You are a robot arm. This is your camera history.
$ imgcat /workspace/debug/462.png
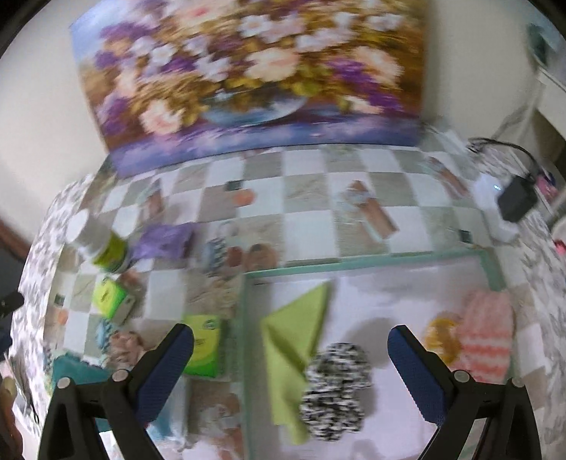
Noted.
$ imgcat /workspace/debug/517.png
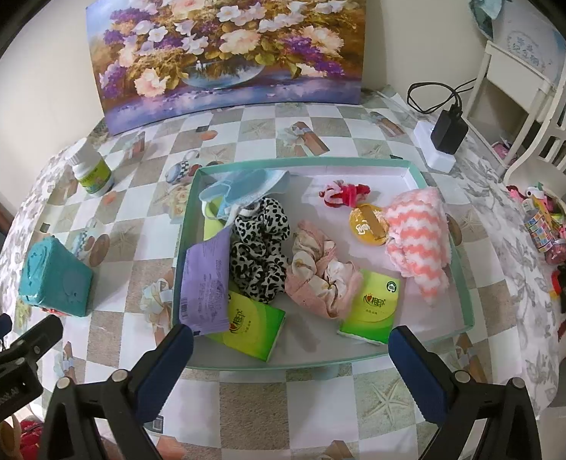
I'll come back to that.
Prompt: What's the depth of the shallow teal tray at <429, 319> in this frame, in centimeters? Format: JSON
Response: {"result_cm": 19.9}

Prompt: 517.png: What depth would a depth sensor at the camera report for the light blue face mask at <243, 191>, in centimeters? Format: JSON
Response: {"result_cm": 23.4}

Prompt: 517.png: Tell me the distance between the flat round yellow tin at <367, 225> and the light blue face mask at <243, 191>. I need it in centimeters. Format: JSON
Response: {"result_cm": 13.6}

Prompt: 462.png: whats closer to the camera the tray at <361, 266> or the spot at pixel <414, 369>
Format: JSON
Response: {"result": "spot at pixel <414, 369>"}

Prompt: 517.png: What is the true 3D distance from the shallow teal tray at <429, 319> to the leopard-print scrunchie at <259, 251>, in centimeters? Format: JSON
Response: {"result_cm": 19.2}

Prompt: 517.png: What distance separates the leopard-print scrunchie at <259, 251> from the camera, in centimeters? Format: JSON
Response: {"result_cm": 22.2}

